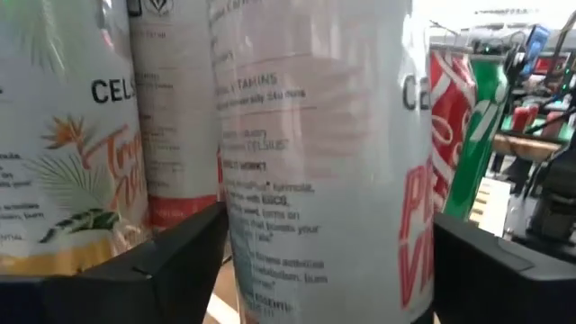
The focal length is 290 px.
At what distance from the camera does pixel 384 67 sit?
63 millimetres

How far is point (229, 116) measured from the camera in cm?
7.2

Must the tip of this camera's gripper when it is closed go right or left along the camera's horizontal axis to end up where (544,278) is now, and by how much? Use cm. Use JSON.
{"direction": "right", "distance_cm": 3.7}

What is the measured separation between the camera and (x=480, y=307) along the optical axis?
2.67 inches

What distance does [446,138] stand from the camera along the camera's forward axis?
127 mm

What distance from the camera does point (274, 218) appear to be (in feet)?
0.225

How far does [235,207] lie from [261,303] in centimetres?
2.6

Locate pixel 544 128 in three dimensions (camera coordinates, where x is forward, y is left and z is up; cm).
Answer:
(144.2, -127.2, 18.1)

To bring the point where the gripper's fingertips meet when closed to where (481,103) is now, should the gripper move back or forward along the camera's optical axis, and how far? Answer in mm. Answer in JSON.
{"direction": "forward", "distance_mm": 52}

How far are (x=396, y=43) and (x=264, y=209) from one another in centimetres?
4.8

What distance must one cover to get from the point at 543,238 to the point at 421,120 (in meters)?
0.591

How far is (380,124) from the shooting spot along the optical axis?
6.4 centimetres

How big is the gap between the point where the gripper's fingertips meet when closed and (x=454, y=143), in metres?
0.072

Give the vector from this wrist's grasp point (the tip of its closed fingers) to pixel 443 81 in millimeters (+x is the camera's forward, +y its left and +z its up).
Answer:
(7, -52, 52)

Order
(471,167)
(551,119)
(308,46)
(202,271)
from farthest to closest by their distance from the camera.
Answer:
(551,119) → (471,167) → (202,271) → (308,46)

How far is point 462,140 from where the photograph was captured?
0.133 meters

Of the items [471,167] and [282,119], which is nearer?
[282,119]

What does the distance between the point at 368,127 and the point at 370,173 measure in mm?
10

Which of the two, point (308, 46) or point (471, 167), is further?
point (471, 167)

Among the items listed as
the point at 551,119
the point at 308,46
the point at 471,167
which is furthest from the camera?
the point at 551,119

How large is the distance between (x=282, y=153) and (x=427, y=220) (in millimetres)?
40

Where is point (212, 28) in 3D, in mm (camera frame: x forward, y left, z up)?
(73, 19, 34)

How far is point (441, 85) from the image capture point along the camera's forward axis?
117mm

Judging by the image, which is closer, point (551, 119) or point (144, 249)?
point (144, 249)

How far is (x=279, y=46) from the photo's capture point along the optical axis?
0.202 feet

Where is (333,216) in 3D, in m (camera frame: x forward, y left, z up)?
(0.065, -0.010, -0.012)
